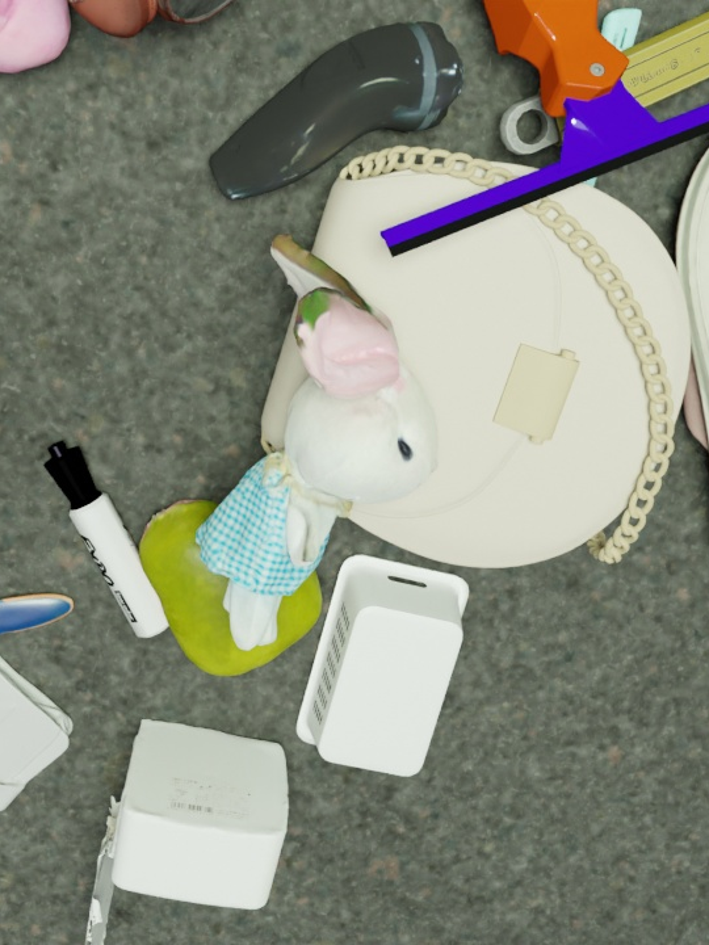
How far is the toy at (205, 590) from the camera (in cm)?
69.8
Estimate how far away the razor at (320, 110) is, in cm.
63.2
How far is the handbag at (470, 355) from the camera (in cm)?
65.6
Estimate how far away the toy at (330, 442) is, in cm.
58.5
